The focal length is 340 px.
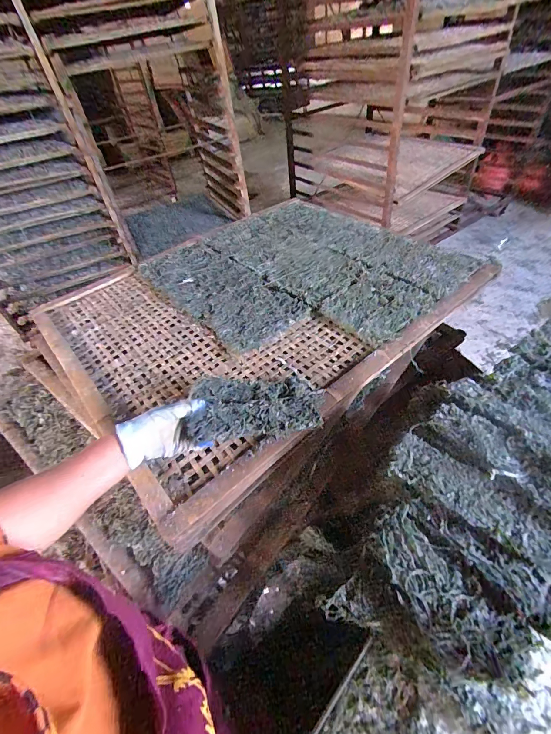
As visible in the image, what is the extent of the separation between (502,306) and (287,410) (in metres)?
2.418

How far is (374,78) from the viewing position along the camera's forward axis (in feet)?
6.722

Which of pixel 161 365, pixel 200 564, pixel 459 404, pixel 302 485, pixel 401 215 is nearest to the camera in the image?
pixel 459 404

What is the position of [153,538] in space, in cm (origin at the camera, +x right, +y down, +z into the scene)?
(-21.2, 29.9, 59.0)

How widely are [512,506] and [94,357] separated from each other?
0.810 metres

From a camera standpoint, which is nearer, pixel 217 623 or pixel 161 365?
pixel 217 623

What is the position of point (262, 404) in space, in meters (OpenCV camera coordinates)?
(-0.021, 0.062, 0.562)

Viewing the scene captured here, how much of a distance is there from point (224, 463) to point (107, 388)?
12.71 inches

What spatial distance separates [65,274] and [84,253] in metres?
0.192

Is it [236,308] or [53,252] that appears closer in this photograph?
[236,308]

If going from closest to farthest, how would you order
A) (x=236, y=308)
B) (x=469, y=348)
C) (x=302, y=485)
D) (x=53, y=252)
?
(x=302, y=485), (x=236, y=308), (x=469, y=348), (x=53, y=252)

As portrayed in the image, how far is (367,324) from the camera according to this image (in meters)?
0.738

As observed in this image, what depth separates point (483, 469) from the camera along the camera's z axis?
1.416ft

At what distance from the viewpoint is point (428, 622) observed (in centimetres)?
39.1

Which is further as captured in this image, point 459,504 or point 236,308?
point 236,308

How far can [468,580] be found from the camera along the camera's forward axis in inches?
16.01

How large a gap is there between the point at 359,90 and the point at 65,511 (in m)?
2.880

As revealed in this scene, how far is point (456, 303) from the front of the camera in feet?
2.574

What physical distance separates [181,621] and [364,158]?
280.7cm

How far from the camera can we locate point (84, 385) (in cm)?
70.3

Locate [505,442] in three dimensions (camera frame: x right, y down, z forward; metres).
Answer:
(0.302, 0.099, 0.445)

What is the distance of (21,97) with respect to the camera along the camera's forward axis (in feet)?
5.885

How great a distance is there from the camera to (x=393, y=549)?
0.425 m
